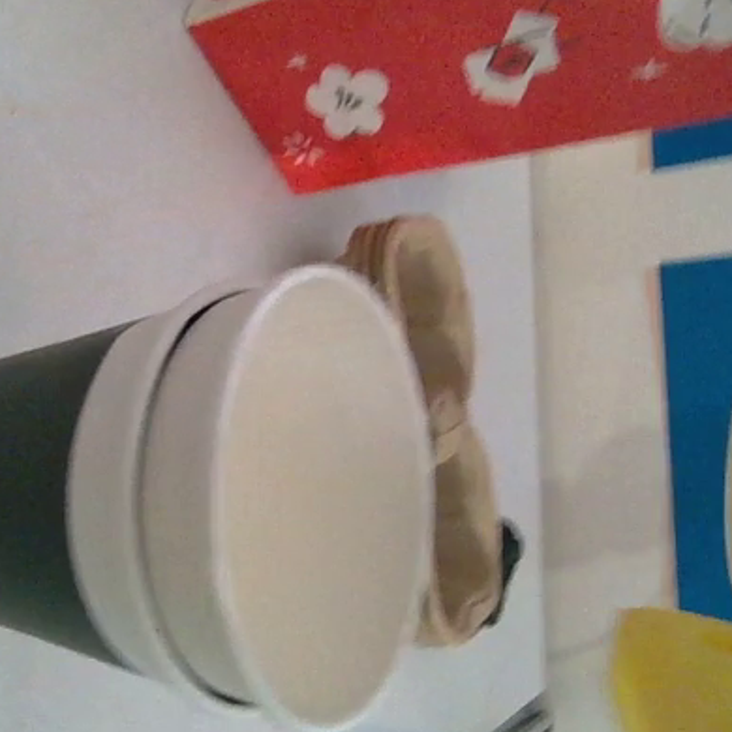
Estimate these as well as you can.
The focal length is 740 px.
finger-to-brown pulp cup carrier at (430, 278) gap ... 13 inches
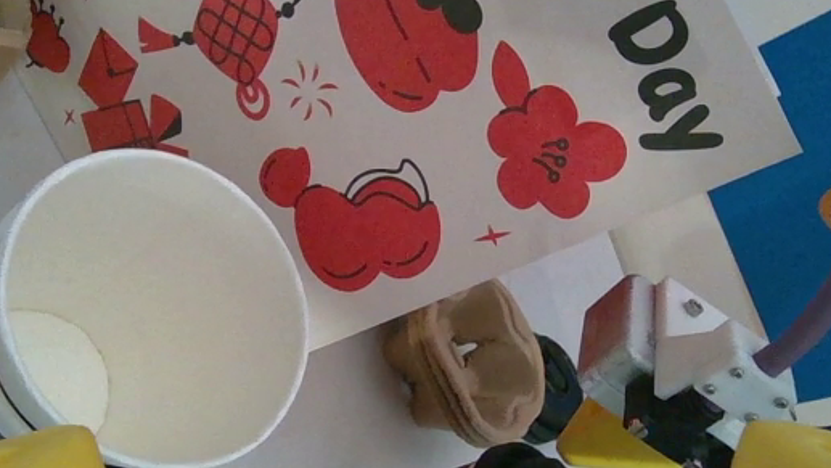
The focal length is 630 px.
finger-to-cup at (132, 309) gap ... 7 inches
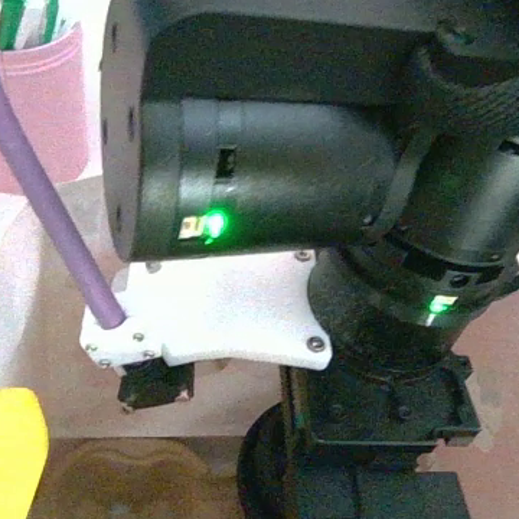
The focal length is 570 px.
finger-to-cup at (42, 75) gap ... 16 inches
